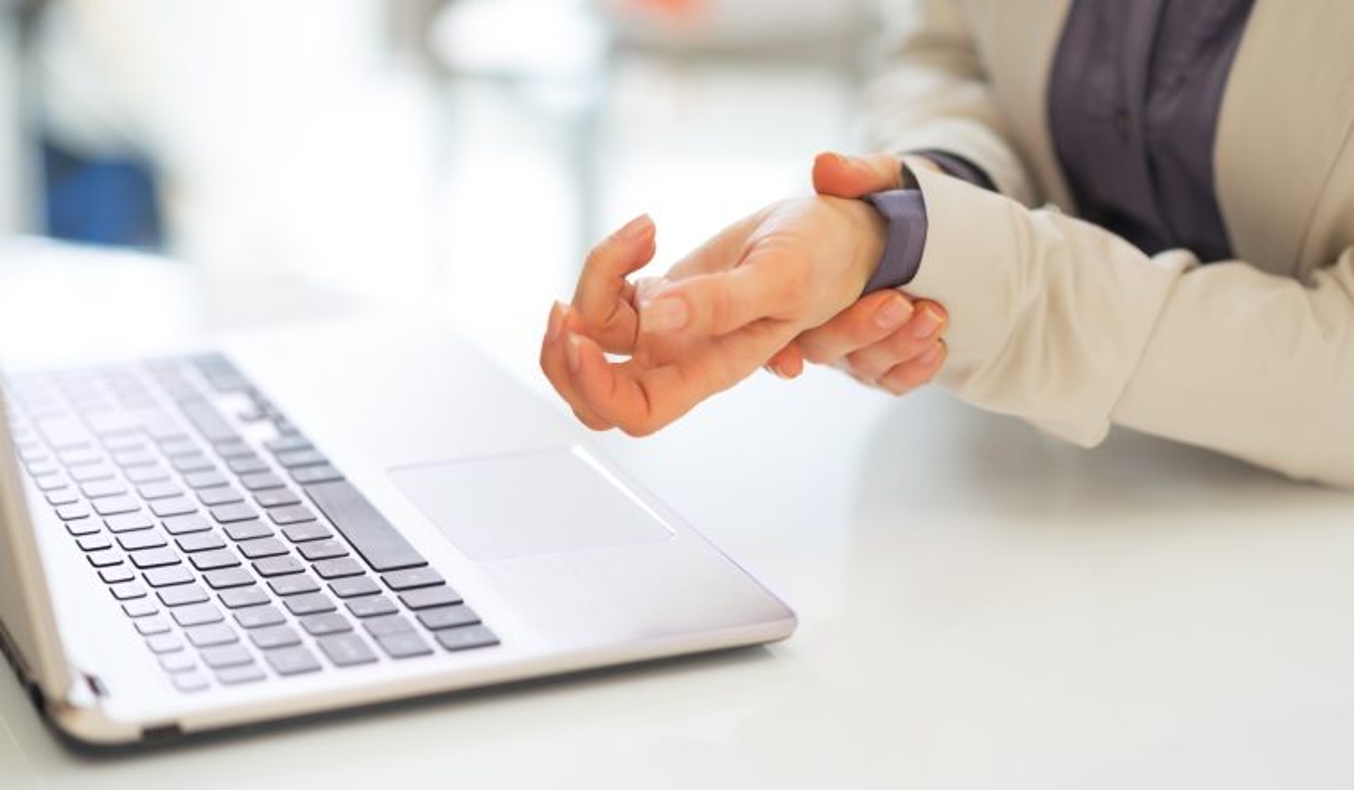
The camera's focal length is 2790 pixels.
**Question:** How far into the scene is the laptop key located at <363, 526>, counting from the camera? Answer in metres. Return JSON.
**Answer:** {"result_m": 1.17}

**Question:** Could you tell me how far apart the laptop key located at <363, 526> and the surface at <1151, 304> really are? Answer in metres. Return JSON.
**Answer:** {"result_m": 0.39}

**Question:** Find the depth of the surface at <431, 426>. Answer in metres. Return JSON.
**Answer:** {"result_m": 1.32}

